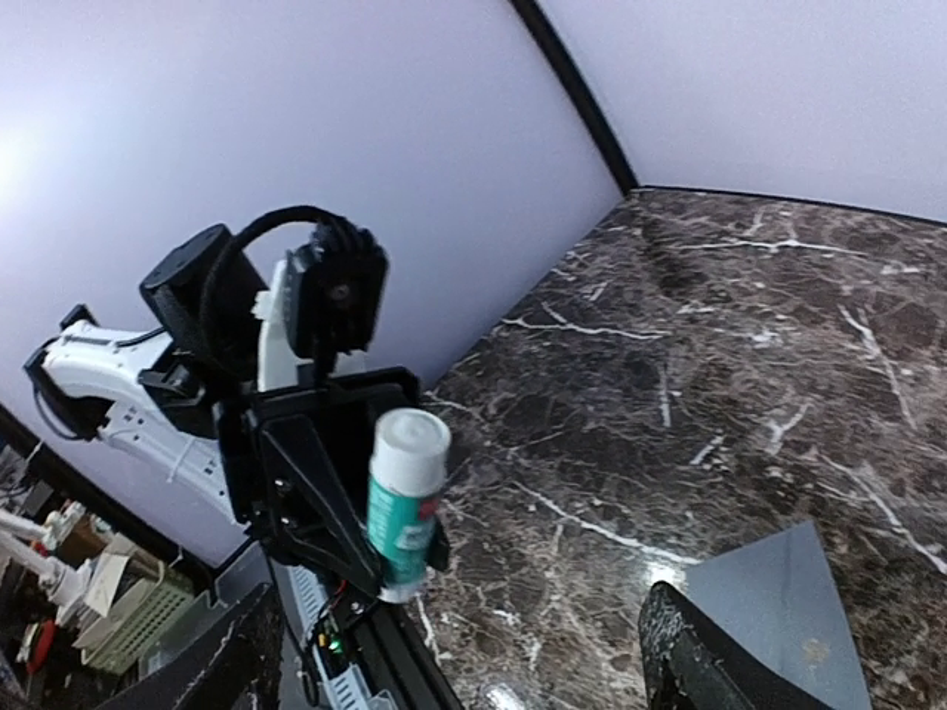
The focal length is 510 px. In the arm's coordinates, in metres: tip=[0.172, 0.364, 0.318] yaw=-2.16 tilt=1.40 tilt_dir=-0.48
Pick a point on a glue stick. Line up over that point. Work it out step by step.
Glue stick: pixel (412, 440)
Where the gripper would land: below the image
Error right in the image ≈ -0.018 m
Error up in the image ≈ 0.060 m
Image right, in the arm's axes = (cos(yaw), sin(yaw)) = (cos(-2.16), sin(-2.16)) = (-0.556, -0.831)
Image up, in the arm's axes = (-sin(yaw), cos(yaw)) = (0.831, -0.556)
Move = error right × image right + error up × image up = -0.018 × (-0.556, -0.831) + 0.060 × (0.831, -0.556) = (0.060, -0.018) m
New position = tip + move = (0.172, 0.364) + (0.060, -0.018) = (0.232, 0.346) m
Distance to move = √(0.060² + (-0.018)²) = 0.063 m
Lined up before the move (within 0.02 m)? 0.063 ≥ 0.02, so no
